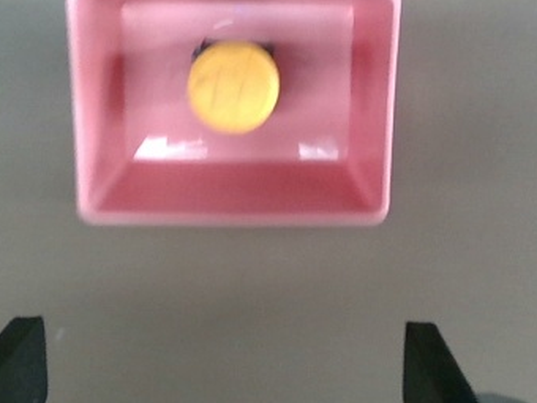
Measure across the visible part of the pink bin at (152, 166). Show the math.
True span ≈ 14.5 cm
Endpoints: (73, 102), (392, 102)
Span in the image = 392 − 73 = 319 px
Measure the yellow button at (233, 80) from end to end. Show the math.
True span ≈ 4.0 cm
Endpoints: (233, 41), (233, 133)
Span in the image = 133 − 41 = 92 px
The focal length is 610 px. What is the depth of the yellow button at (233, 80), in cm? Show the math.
Distance = focal length × true span ÷ span in the image = 610 × 4.0 ÷ 92 = 26.5 cm
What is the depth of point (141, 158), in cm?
35.1
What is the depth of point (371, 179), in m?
0.313
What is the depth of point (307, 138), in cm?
35.3
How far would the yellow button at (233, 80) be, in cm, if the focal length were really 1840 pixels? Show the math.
Distance = focal length × true span ÷ span in the image = 1840 × 4.0 ÷ 92 = 80.0 cm
